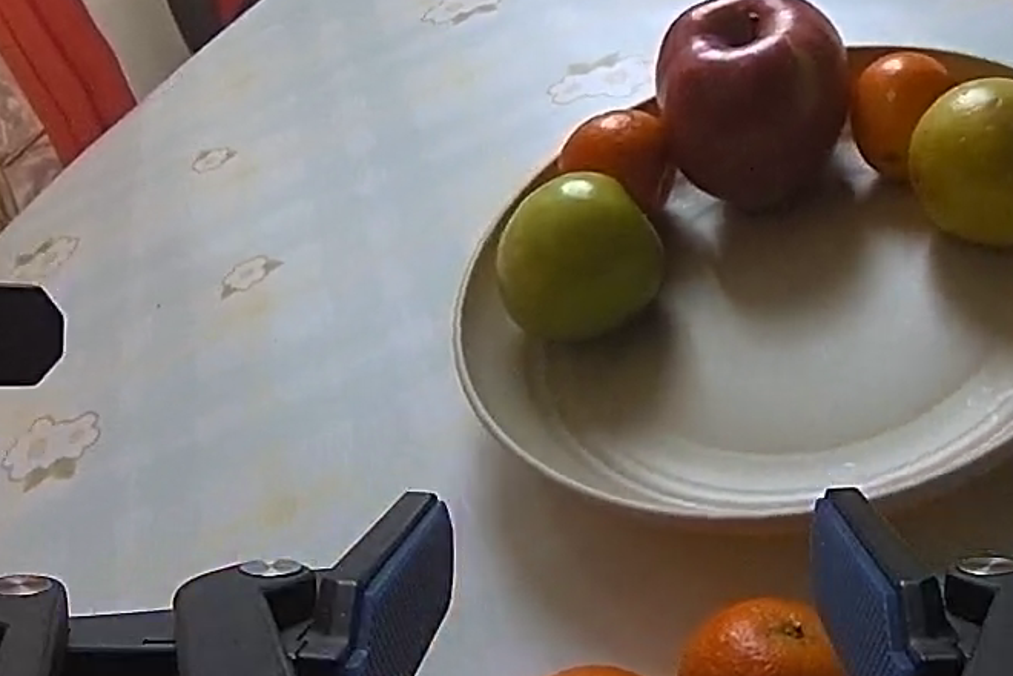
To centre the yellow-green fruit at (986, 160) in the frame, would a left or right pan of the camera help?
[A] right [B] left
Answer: [A] right
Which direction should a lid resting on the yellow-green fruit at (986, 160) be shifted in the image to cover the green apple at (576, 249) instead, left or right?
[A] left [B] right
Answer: [A] left
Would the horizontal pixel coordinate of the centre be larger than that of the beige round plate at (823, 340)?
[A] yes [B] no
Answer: [B] no
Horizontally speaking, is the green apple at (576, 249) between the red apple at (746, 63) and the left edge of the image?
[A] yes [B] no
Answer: [A] yes
